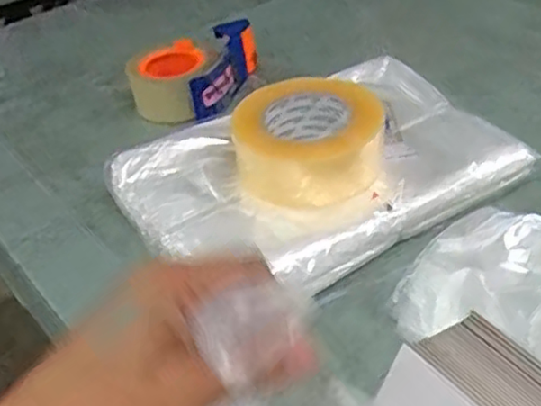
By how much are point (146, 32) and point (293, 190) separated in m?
0.59

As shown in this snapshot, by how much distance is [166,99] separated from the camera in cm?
73.7

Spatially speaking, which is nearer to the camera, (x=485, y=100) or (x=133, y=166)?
(x=133, y=166)

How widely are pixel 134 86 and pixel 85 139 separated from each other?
0.270ft

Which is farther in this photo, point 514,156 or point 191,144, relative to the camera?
point 191,144

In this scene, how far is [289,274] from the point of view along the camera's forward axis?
1.663ft

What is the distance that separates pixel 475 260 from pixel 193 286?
10.70 inches

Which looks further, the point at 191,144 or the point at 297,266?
the point at 191,144

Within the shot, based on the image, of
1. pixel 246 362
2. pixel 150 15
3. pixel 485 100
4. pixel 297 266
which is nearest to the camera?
pixel 246 362

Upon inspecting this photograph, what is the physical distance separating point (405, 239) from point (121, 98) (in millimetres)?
415

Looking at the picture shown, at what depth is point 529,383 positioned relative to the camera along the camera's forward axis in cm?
26.3

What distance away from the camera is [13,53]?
3.081 feet

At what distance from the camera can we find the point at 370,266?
1.752 feet

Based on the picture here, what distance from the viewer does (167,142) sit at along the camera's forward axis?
0.63 meters

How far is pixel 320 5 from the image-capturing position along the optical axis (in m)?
0.97

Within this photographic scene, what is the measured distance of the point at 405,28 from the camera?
89.0 centimetres

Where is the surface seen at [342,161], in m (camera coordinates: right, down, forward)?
(0.061, -0.035, 0.548)

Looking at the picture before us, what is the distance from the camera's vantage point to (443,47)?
822mm

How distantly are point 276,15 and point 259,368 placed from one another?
2.582 ft

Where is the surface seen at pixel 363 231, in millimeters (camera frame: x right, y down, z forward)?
(76, 23, 525)

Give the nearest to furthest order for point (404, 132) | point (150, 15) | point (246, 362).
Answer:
point (246, 362) < point (404, 132) < point (150, 15)

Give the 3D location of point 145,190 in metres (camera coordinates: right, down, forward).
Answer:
(-0.112, -0.011, 0.592)

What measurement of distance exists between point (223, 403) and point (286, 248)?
27.9 cm
